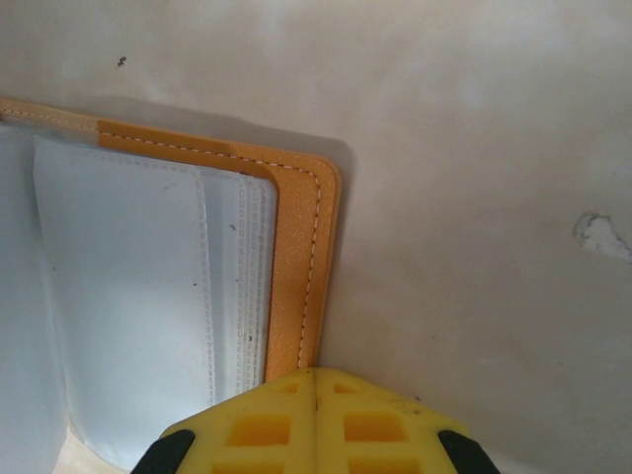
How far does the spot at pixel (518,237) lie from the point of view of this shot?
Answer:
6.9 cm, roughly.
Please determine how far apart the spot at pixel (480,97) and the spot at pixel (437,311) are.
Answer:
The distance is about 4.1 cm.
Do you think the spot at pixel (418,386) or the spot at pixel (401,448) is closer to the camera?
Answer:
It looks like the spot at pixel (401,448) is nearer.
What depth would a depth sensor at the camera report for the spot at pixel (354,54)?
Answer:
I'd estimate 7.1 cm.
How far back from the lens is the spot at pixel (480,97)?
Answer:
6.5 cm or so.
At what distance from the camera does the spot at pixel (592,193) appear?
Answer:
About 6.3 cm from the camera.
camera to the spot at pixel (437,311) distance pls
Answer:
It's about 7.8 cm away.
